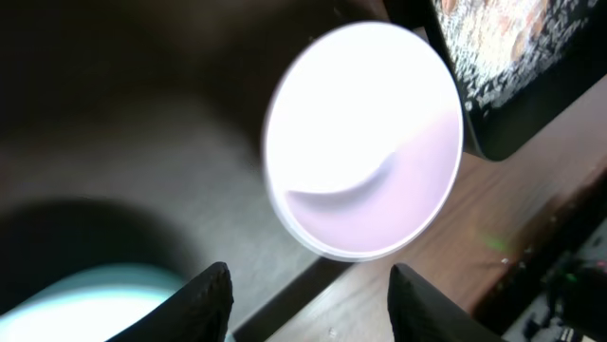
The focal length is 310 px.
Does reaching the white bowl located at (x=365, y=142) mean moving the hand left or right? right
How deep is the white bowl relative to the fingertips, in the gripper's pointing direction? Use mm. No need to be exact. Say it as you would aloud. one hundred twenty-three millimetres
